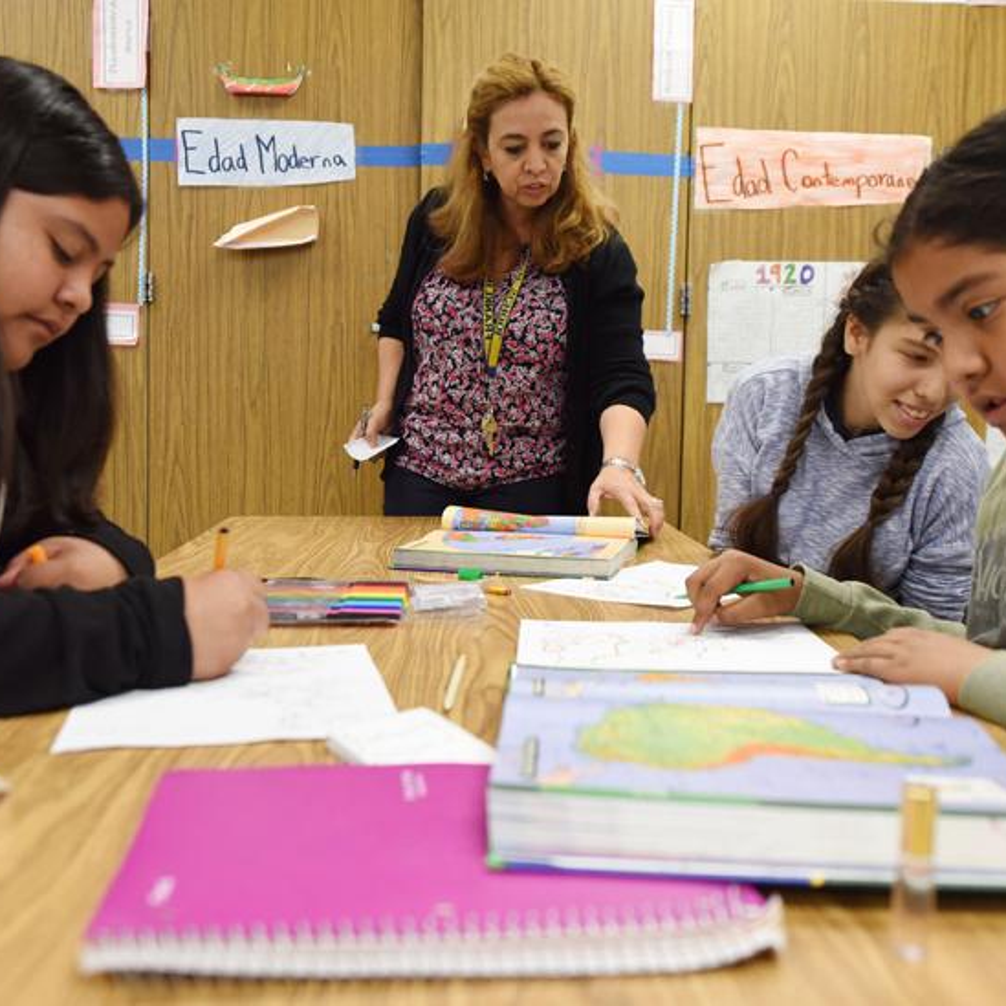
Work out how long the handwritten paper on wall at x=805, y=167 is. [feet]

around 1.4 ft

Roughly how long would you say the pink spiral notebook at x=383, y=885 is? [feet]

around 1.0 ft

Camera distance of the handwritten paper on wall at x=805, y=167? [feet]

around 10.0 ft

